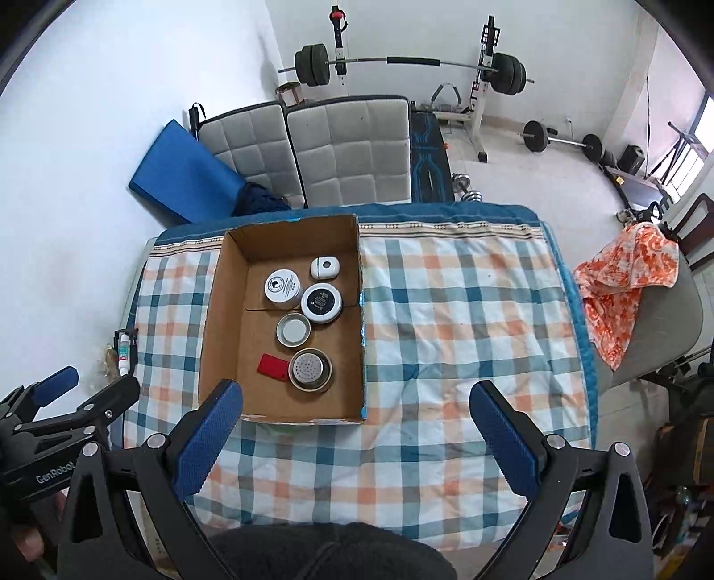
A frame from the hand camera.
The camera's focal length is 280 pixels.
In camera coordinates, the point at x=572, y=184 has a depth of 60.1 in.
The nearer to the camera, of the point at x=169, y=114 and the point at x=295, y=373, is the point at x=295, y=373.
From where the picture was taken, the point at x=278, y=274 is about 19.7 in away.
